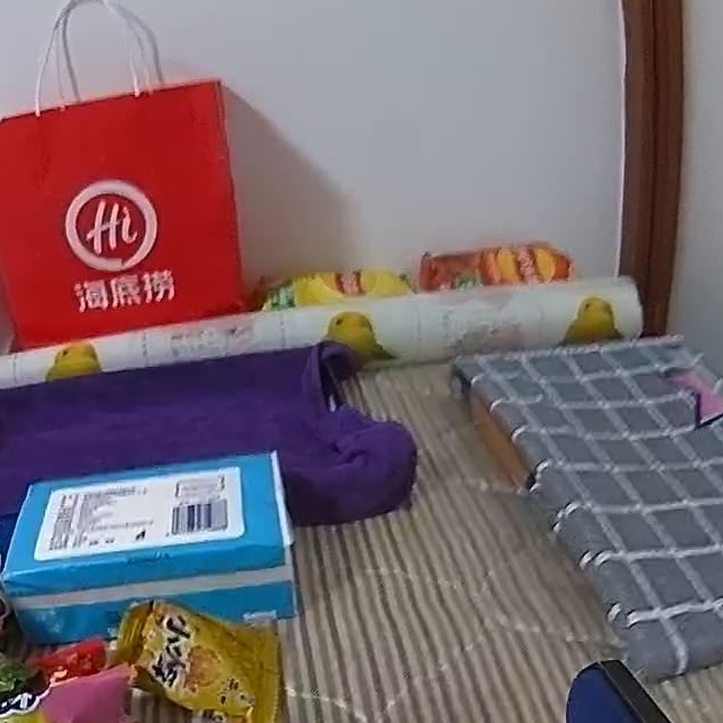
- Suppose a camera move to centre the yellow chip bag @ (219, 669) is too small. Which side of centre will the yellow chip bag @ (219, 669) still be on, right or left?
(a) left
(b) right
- (a) left
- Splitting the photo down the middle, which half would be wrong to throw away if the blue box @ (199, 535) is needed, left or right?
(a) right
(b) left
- (b) left
